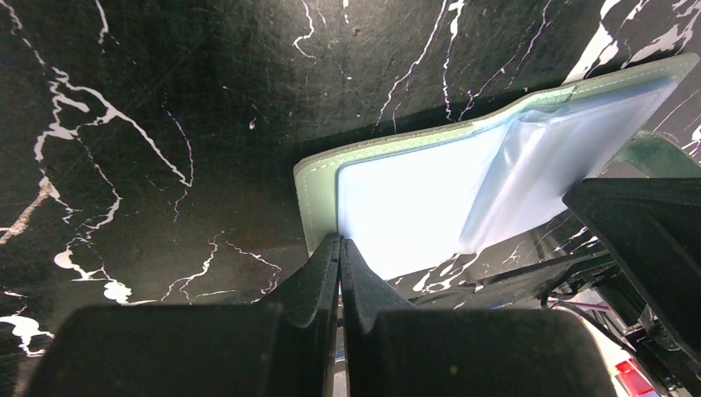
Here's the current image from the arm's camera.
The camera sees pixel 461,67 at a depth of 10.3 centimeters.
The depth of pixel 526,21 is 9.7 centimeters.
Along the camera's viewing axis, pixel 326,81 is 9.1 centimeters out.
